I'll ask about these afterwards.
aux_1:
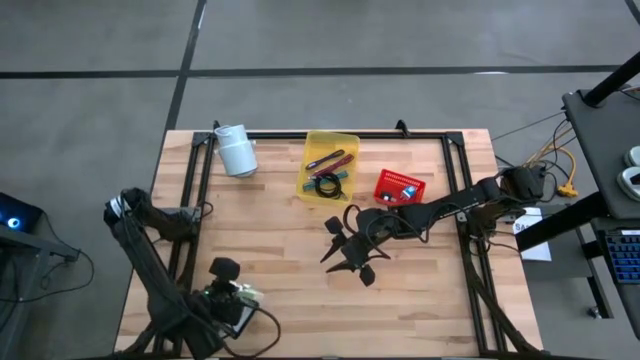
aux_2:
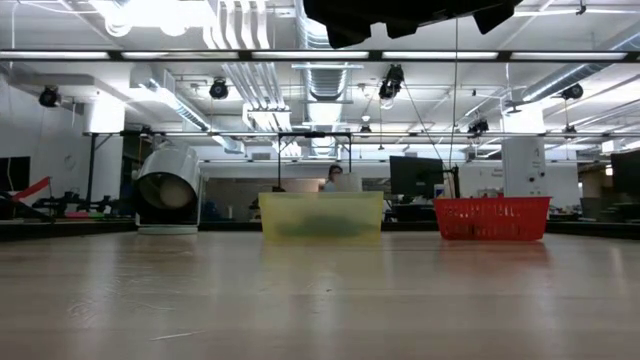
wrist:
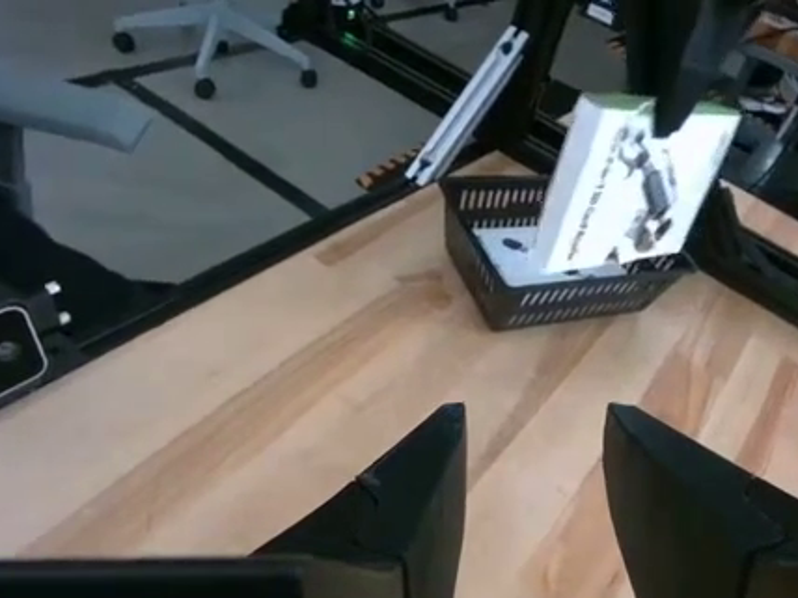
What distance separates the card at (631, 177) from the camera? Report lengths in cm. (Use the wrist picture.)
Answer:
I'd say 31.2 centimetres.
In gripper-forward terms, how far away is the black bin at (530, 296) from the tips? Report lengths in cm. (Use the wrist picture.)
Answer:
Looks like 25.5 centimetres.
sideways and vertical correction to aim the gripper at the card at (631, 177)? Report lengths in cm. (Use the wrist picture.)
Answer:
Slide 6.2 centimetres to the right and 2.0 centimetres up.
